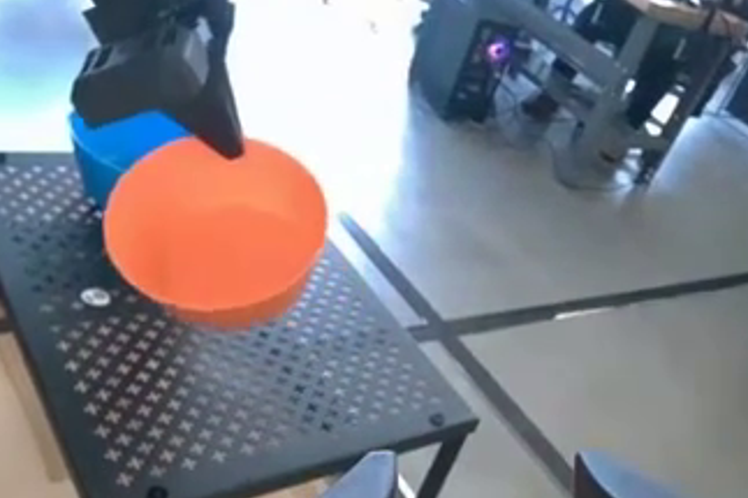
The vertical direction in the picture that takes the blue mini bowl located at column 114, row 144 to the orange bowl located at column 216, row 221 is down.
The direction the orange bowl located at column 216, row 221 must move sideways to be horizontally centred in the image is right.
